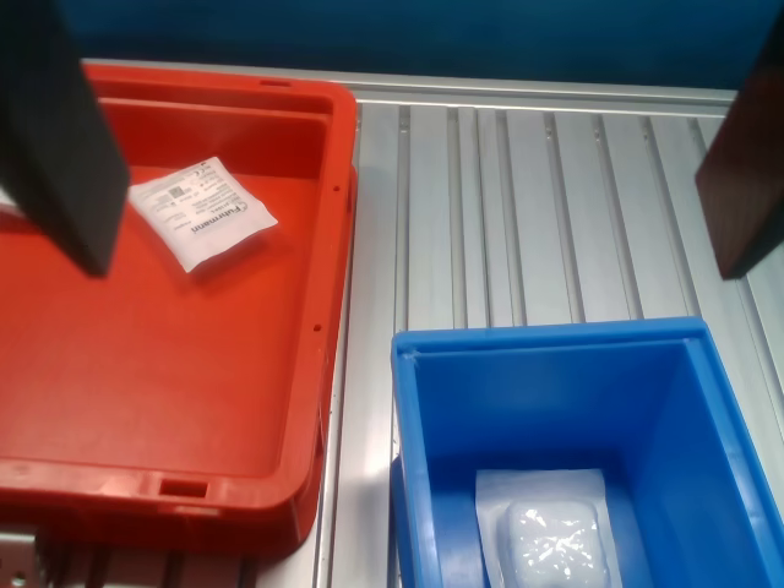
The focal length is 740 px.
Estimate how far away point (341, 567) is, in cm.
40.5
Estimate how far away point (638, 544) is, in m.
0.41
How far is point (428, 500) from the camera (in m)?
0.31
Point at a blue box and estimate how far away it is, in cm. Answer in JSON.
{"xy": [685, 418], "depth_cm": 35.9}
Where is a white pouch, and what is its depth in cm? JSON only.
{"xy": [553, 540], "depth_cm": 38.5}
